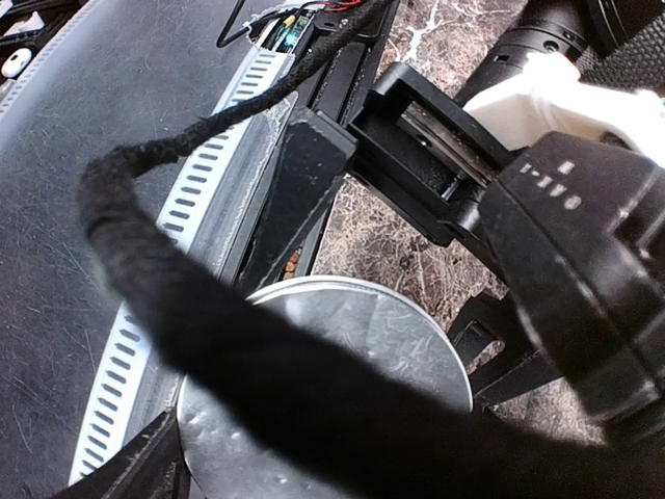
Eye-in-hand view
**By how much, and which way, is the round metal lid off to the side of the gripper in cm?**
right 1.0

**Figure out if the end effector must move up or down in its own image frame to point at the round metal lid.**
up

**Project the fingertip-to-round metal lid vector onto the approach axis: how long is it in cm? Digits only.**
1.3

